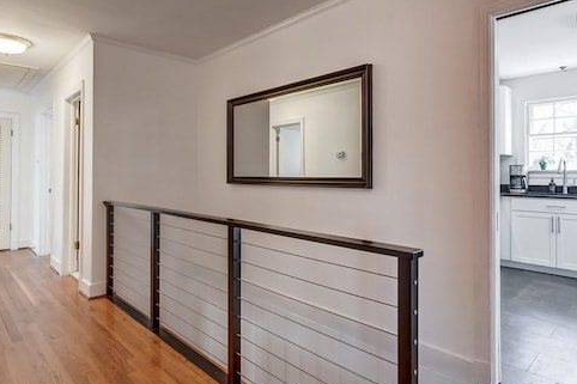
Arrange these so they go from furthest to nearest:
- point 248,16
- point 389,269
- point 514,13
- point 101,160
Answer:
point 101,160
point 248,16
point 389,269
point 514,13

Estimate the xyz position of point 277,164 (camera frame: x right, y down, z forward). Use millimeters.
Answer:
(-97, -256, 3368)

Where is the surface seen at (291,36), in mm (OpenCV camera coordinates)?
(29, -1347, 3134)

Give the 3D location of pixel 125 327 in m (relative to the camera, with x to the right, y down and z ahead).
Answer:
(-1.22, 1.01, 2.96)

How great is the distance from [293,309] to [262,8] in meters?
2.48

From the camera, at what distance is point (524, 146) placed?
4.84m

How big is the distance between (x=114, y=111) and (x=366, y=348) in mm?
3078

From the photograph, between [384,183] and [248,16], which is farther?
[248,16]

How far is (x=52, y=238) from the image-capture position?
4747 millimetres

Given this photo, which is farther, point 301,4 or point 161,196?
point 161,196

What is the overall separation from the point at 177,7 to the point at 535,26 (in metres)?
3.05

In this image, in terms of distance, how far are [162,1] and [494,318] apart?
304cm

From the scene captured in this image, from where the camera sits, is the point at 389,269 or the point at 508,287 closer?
the point at 389,269

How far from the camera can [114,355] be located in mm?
2502

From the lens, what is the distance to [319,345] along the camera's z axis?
3.10 meters

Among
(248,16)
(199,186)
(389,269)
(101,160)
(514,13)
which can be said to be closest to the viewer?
(514,13)

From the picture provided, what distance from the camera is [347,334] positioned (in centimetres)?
274

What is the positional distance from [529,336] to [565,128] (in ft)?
10.4

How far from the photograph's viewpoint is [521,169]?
4841mm

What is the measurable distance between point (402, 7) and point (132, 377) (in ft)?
9.02

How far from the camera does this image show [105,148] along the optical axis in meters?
3.62

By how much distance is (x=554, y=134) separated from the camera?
459 cm

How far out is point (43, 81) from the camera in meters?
5.22
